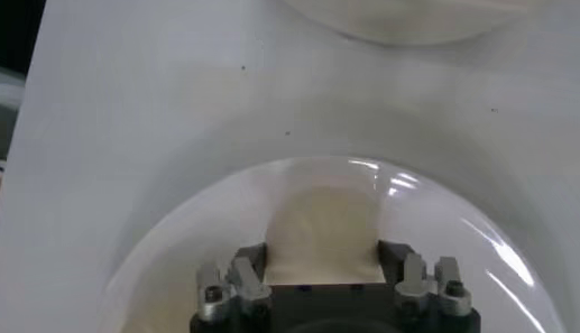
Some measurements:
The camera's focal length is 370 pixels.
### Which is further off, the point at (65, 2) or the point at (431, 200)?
I'd go with the point at (65, 2).

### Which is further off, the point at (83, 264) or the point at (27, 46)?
I'd go with the point at (27, 46).

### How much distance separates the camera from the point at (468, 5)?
Estimated at 10.5 in.

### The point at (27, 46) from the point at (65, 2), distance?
About 21.2 in.

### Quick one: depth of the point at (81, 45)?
Roughly 11.5 in from the viewpoint.

